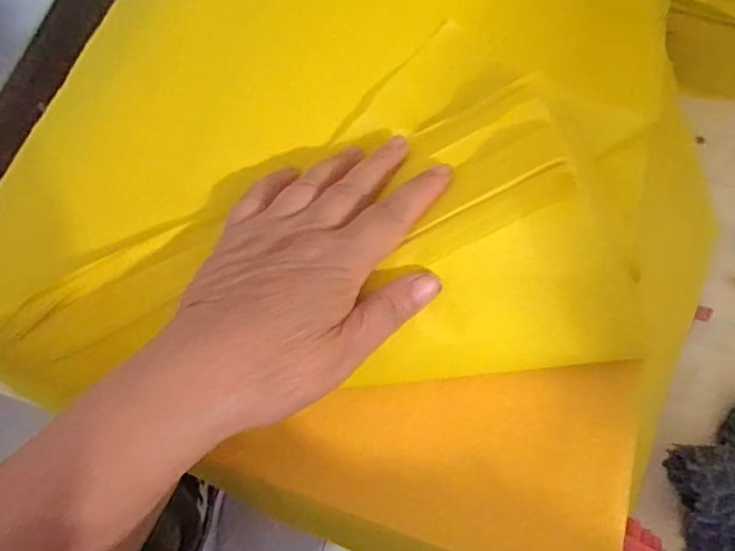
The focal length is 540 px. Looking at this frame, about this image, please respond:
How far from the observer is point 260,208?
263 mm

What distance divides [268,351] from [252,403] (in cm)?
2.1

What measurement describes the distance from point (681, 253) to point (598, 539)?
0.16m

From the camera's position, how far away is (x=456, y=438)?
0.953 feet

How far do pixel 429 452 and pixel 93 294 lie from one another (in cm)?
19.1

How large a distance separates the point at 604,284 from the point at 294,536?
58.3cm

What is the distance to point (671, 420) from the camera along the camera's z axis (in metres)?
0.34

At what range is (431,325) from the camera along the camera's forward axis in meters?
0.25

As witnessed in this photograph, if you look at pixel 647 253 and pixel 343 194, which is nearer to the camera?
pixel 343 194

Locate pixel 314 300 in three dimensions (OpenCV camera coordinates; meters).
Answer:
(-0.021, 0.010, 0.223)

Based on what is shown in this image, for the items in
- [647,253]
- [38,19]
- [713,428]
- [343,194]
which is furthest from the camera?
[38,19]

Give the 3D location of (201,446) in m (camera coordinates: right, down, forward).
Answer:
(-0.065, 0.067, 0.215)

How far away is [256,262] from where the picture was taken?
0.781 ft

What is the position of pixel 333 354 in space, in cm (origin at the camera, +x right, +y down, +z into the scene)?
(-1.4, 3.2, 21.7)

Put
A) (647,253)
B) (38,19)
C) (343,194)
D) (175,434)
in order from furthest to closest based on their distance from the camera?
1. (38,19)
2. (647,253)
3. (343,194)
4. (175,434)

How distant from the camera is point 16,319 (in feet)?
0.89

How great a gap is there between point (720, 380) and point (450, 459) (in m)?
0.19

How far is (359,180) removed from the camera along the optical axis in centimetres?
26.5

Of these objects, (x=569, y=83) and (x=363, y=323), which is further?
(x=569, y=83)

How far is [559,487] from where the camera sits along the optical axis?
27.0cm

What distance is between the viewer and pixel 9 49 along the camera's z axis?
2.584 ft

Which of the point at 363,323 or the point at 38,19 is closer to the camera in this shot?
the point at 363,323

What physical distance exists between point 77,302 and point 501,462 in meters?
0.23
